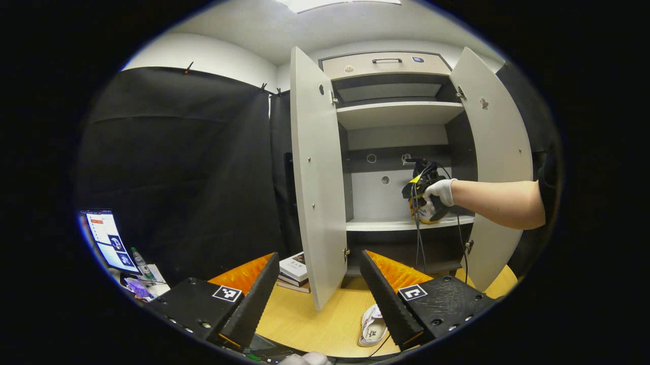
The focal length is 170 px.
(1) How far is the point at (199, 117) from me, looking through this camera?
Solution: 60.2 centimeters
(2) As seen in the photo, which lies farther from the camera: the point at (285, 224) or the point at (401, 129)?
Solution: the point at (285, 224)
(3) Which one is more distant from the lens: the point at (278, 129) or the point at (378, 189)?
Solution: the point at (278, 129)
